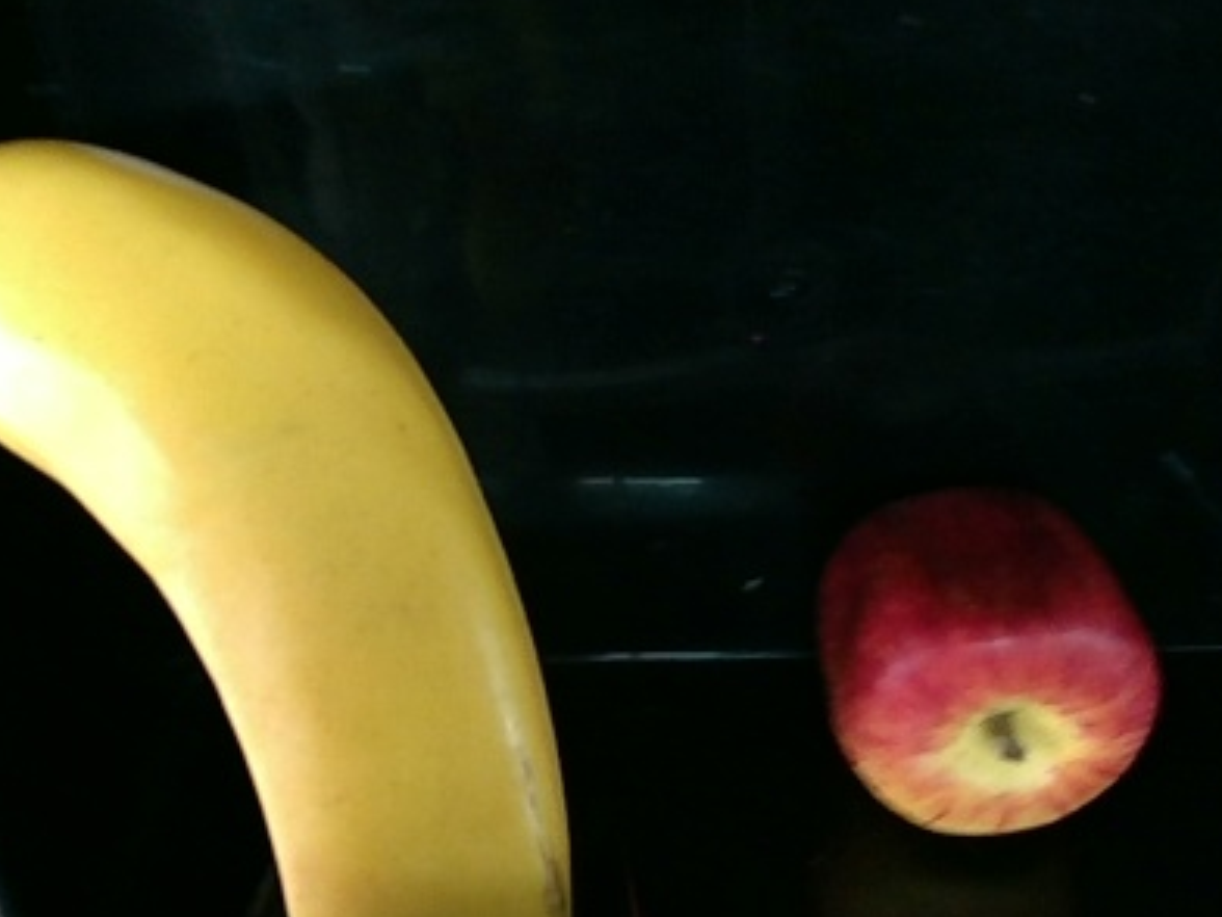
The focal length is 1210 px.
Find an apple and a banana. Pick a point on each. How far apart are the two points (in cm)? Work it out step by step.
Apple: at (989, 656), depth: about 24.6 cm
Banana: at (101, 310), depth: about 11.0 cm
Difference across the image: about 14.4 cm
Depth difference = 24.6 - 11.0 = 13.6 cm
Total distance = sqrt(difference across the image^2 + depth difference^2) = sqrt(14.4^2 + 13.6^2) = 19.8 cm
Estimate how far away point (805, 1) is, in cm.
23.2
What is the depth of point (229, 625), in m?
0.115
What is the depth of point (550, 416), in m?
0.284
